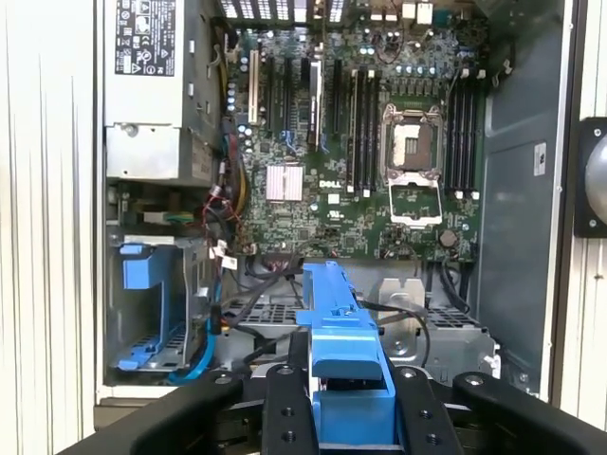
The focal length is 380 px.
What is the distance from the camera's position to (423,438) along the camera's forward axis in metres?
0.08

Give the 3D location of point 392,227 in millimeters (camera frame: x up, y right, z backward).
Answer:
(6, 113, -475)

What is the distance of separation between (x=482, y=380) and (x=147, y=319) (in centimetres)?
38.6

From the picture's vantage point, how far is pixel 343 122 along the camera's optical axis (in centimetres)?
46.5

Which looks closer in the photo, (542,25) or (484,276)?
(542,25)

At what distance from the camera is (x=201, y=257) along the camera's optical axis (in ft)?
1.28

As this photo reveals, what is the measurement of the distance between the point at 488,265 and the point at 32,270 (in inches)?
23.27

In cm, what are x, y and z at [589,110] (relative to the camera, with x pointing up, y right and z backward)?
(16.5, 38.5, -49.8)

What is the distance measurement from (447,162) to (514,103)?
96mm

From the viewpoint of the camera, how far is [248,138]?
0.46 m

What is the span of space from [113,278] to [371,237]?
0.29 metres

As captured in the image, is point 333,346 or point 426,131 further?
point 426,131

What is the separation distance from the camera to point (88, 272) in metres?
0.33

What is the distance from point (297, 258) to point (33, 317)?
0.37 meters

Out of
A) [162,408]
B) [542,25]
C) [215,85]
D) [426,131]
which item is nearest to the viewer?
[162,408]

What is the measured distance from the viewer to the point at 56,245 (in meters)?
0.50

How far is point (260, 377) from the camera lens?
0.363 ft

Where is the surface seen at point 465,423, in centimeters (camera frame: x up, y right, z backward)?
(-5.4, 4.6, -10.6)

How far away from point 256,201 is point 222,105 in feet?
0.41

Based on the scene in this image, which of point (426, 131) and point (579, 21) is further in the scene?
point (426, 131)

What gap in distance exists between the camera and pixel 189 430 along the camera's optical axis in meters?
0.09

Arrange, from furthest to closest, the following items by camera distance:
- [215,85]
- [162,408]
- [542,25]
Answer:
[215,85] → [542,25] → [162,408]

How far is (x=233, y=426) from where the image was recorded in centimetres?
10.1
